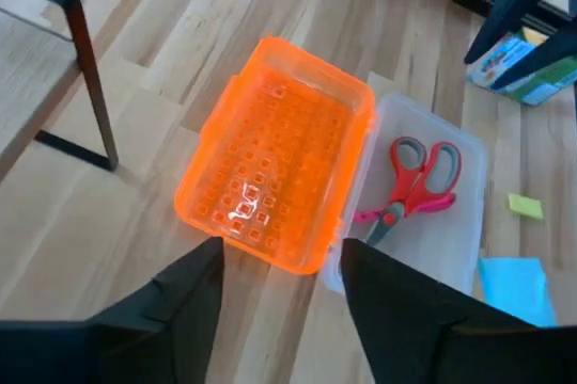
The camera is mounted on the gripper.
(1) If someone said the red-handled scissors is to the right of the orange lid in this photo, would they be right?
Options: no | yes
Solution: yes
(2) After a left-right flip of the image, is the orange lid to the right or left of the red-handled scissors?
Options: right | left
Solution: right
